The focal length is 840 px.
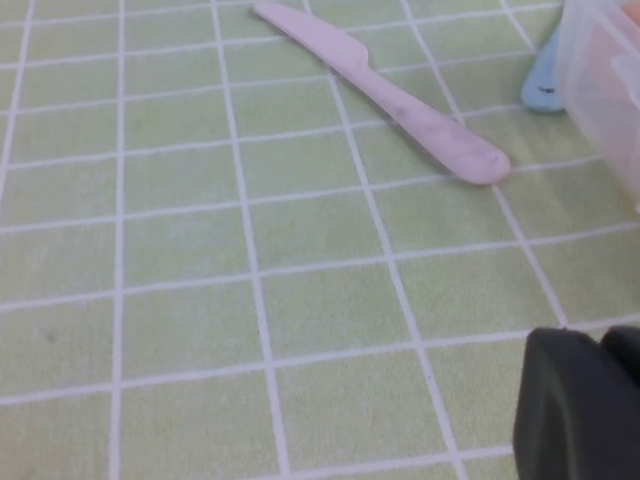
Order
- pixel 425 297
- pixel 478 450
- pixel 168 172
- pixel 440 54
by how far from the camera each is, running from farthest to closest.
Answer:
pixel 440 54 > pixel 168 172 > pixel 425 297 > pixel 478 450

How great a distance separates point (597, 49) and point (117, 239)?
204 millimetres

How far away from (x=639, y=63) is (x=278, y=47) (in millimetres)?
190

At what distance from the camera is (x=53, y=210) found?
351 mm

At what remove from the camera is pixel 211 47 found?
44.0cm

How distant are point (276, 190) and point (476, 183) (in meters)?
0.083

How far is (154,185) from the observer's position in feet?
1.185

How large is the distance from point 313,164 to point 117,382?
132 millimetres

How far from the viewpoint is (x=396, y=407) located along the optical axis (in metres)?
0.274

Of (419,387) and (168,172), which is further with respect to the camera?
(168,172)

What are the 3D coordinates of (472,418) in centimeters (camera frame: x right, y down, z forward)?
(4.7, 5.6, 27.0)

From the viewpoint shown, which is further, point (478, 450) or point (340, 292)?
point (340, 292)

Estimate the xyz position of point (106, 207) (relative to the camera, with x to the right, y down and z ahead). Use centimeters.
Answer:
(-9.0, -1.4, 35.2)

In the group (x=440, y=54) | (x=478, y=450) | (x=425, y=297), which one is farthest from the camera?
(x=440, y=54)

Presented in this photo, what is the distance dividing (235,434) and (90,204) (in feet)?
0.439

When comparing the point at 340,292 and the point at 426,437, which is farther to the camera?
the point at 340,292

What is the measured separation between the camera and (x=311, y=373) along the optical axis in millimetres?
285

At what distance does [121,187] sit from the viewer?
361 millimetres

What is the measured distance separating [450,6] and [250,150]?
15.9 cm

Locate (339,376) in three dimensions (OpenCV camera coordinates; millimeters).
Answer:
(6, 45, 283)

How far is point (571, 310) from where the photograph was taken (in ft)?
0.988

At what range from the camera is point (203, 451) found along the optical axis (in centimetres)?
26.4

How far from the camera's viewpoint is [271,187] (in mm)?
356
